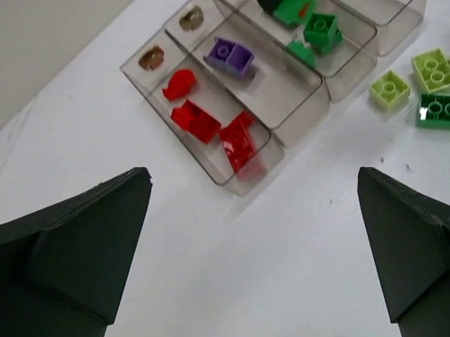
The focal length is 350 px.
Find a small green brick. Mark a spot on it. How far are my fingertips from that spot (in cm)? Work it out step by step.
Where the fingertips would meet: pixel (250, 174), depth ≈ 14.9 cm
Small green brick: pixel (436, 77), depth ≈ 37.5 cm
Forward = object depth − fingertip depth = 37.5 − 14.9 = 22.6 cm
Right of the fingertips ≈ 19.1 cm
Down from the fingertips ≈ -8.0 cm
Distance = √(forward² + right² + down²) = √(22.6² + 19.1² + (-8.0)²) = 30.7 cm
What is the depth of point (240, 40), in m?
0.495
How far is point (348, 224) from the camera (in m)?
0.362
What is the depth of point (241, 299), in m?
0.368
